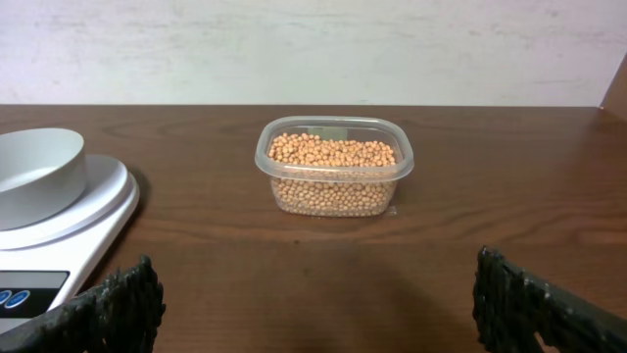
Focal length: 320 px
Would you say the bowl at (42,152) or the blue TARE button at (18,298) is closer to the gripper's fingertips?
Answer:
The blue TARE button
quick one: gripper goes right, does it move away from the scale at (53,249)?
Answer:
Yes
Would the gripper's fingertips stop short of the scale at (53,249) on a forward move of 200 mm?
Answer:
No
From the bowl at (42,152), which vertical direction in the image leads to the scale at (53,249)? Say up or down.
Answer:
Down
